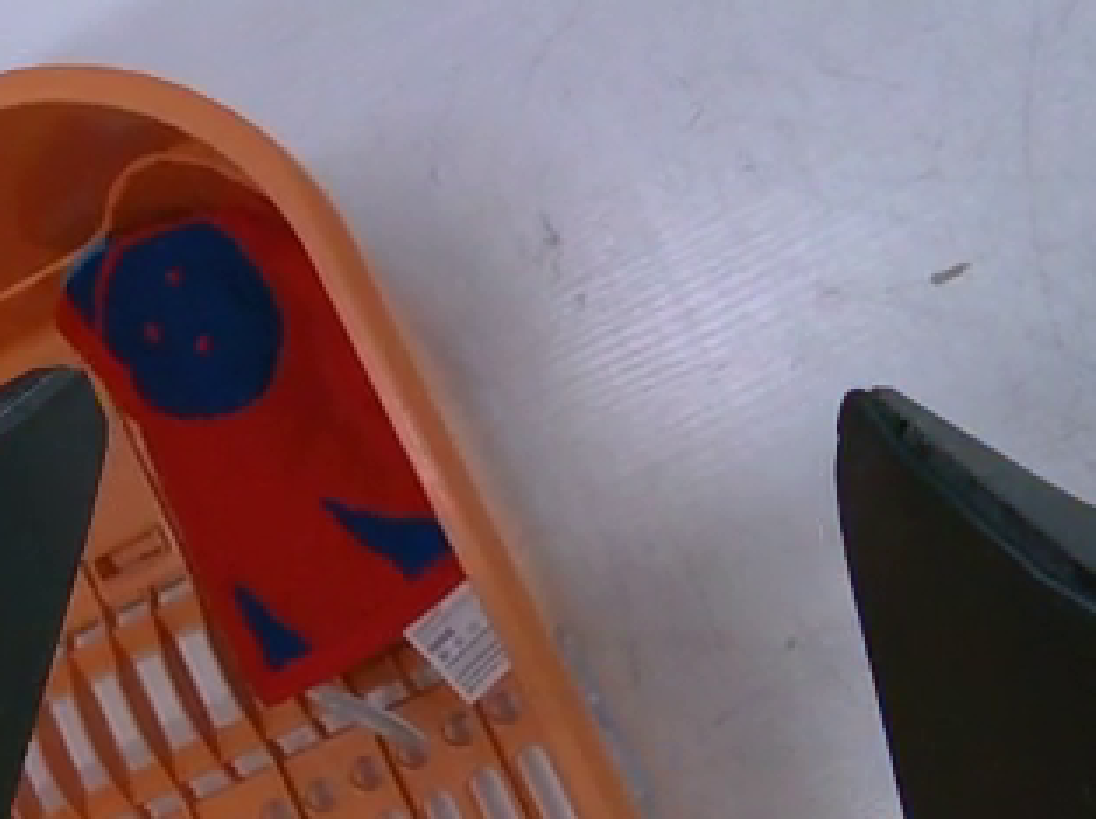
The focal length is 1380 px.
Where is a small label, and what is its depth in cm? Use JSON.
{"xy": [456, 638], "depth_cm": 35.9}
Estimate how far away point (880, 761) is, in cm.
41.0
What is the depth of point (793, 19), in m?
0.442
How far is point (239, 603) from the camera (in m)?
0.361
